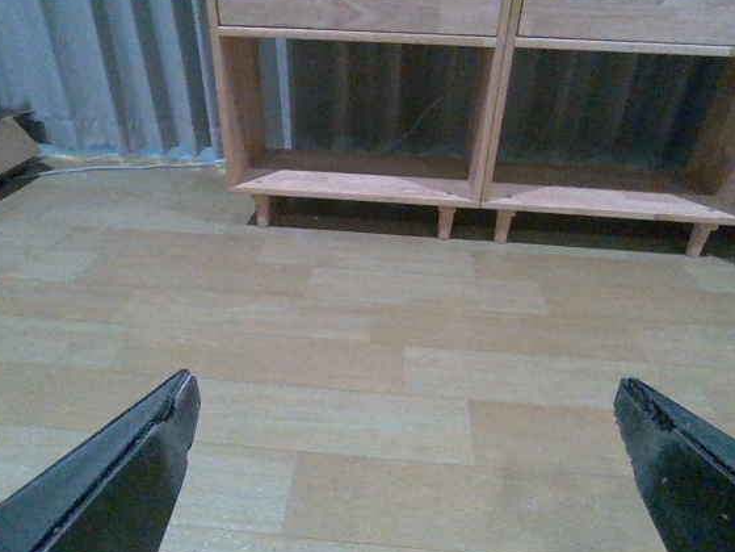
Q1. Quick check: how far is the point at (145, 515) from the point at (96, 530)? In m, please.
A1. 0.013 m

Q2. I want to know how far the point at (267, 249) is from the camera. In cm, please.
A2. 122.1 cm

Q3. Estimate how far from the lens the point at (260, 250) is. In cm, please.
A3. 121.3 cm

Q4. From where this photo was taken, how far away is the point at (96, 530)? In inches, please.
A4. 2.7 in

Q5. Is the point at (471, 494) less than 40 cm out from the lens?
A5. no

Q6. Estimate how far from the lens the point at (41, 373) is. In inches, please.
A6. 32.7 in

